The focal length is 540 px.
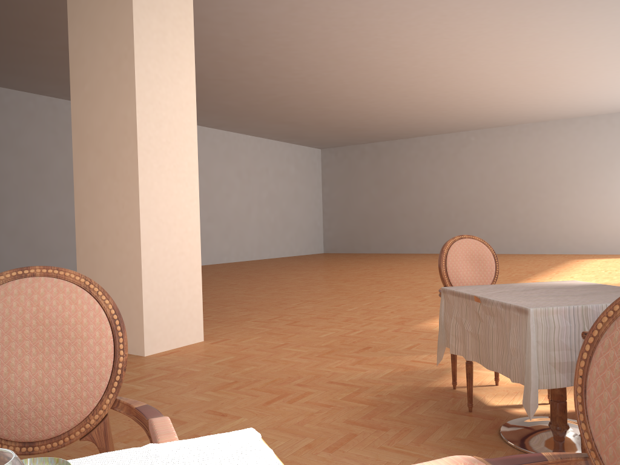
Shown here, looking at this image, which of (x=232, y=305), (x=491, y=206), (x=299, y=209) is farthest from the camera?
(x=299, y=209)

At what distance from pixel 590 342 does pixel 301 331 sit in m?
4.42

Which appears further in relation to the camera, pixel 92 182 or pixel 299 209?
pixel 299 209

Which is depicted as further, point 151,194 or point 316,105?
point 316,105

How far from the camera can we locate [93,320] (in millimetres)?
1221

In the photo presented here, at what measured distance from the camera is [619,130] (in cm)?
1508

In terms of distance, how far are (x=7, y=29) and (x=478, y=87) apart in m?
9.11

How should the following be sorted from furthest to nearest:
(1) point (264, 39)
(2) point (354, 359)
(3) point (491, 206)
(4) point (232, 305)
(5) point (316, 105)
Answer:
(3) point (491, 206) > (5) point (316, 105) > (1) point (264, 39) > (4) point (232, 305) > (2) point (354, 359)

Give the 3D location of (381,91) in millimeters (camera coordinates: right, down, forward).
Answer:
(1608, -3301, 12030)

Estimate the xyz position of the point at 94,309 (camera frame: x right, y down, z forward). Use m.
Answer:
(-0.49, 0.16, 1.23)

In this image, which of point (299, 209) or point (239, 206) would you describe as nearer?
point (239, 206)

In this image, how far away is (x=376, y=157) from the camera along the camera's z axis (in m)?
19.4

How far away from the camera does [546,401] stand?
298 centimetres

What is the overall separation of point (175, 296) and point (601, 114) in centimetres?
1481

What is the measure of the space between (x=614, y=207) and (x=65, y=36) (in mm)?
14378

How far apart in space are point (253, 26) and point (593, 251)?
40.4ft

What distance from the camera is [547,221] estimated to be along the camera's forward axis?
16.2m

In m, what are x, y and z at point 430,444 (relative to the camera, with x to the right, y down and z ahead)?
(0.55, 0.94, 2.45)

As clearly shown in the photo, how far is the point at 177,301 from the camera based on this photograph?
4620 millimetres

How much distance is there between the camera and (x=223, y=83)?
11.0 metres

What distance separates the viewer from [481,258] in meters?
3.31

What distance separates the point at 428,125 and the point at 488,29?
7.91 meters

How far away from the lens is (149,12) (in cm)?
440
